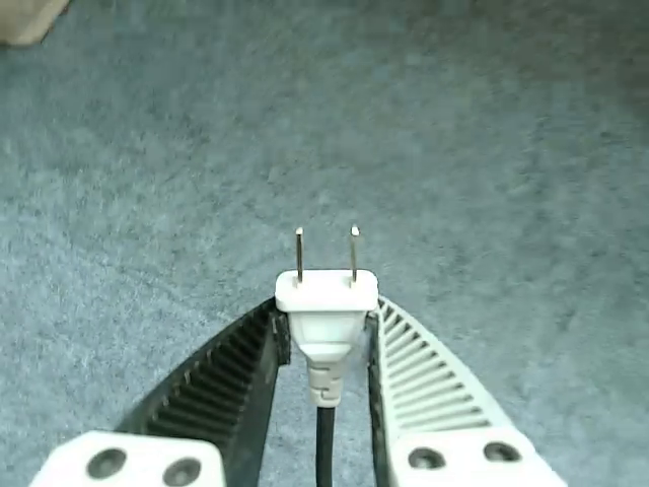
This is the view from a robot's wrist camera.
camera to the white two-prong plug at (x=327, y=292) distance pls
Around 119 mm.
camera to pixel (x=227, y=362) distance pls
Around 101 mm.
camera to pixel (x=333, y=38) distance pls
Around 245 mm.
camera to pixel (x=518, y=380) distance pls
Around 229 mm.
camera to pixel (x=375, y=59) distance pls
Around 243 mm.
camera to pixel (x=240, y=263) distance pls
Around 243 mm.
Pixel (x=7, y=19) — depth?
Around 252 mm.
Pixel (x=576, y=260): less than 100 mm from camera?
No.
